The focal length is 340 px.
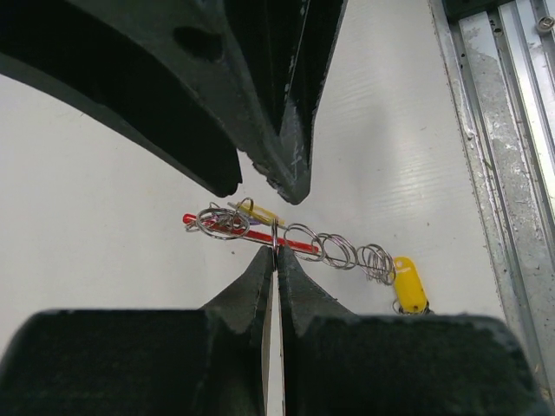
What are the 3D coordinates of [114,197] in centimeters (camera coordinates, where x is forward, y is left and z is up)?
(41.4, 19.9, 1.7)

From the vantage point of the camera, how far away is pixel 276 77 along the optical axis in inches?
3.59

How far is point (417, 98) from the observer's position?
0.298 m

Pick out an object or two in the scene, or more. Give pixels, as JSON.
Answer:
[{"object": "keyring", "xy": [275, 236]}]

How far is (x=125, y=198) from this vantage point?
0.408 m

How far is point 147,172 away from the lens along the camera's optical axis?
397 millimetres

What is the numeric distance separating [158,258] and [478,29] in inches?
15.20

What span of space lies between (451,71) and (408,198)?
115mm

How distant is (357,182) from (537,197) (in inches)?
5.59

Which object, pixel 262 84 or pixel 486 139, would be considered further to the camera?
pixel 486 139

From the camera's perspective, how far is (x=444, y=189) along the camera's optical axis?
289 millimetres

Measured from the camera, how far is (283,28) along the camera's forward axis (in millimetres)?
85

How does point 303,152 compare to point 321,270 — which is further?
point 321,270

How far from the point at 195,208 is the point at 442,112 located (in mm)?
260

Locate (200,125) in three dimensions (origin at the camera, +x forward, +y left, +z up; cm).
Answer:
(12.2, 2.8, 3.1)

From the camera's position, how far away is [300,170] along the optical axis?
11.7cm

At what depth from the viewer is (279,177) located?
10.5 cm

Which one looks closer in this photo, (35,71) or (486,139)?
(35,71)
